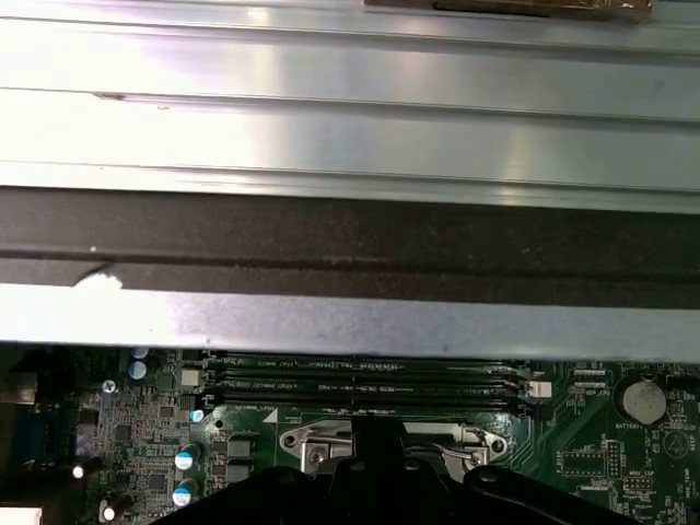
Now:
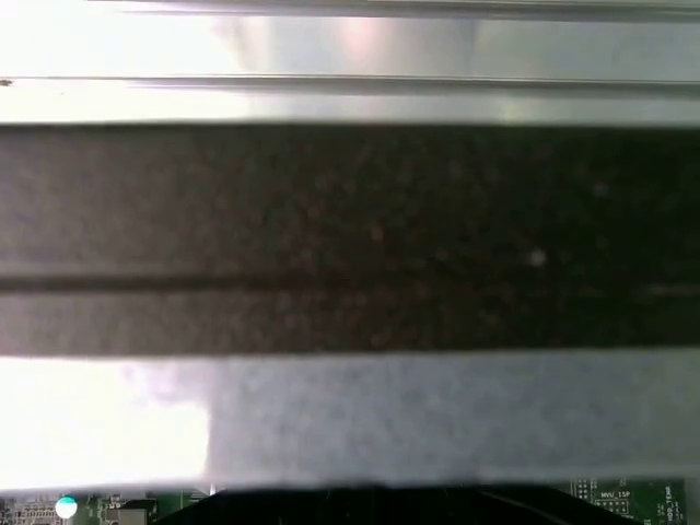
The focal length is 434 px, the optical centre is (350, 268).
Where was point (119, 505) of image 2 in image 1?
[224, 462]
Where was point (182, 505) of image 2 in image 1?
[275, 465]
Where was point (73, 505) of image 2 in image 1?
[189, 459]
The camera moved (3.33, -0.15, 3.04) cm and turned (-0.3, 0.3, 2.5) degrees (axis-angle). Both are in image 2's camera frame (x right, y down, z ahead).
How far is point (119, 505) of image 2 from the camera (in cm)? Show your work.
In image 1: (224, 462)
Lens distortion: small
With the camera's turn undone = (224, 462) rotated by (0.3, -0.3, -2.5) degrees = (230, 465)
Parallax in x = 230 - 119 = 111 px
Pixels from centre = 230 - 350 = -120 px
Depth = (focal length × move right - pixels from centre × move ahead) / parallax = (434 × 3.33 - (-120) × 3.04) / 111 = (1445.22 - (-364.8)) / 111 = 1810.02 / 111 = 16.3 cm
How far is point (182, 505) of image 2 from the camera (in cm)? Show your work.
In image 1: (275, 465)
Lens distortion: small
With the camera's turn undone = (275, 465) rotated by (0.3, -0.3, -2.5) degrees = (281, 466)
Parallax in x = 281 - 182 = 99 px
Pixels from centre = 281 - 350 = -69 px
Depth = (focal length × move right - pixels from centre × move ahead) / parallax = (434 × 3.33 - (-69) × 3.04) / 99 = (1445.22 - (-209.76)) / 99 = 1654.98 / 99 = 16.7 cm
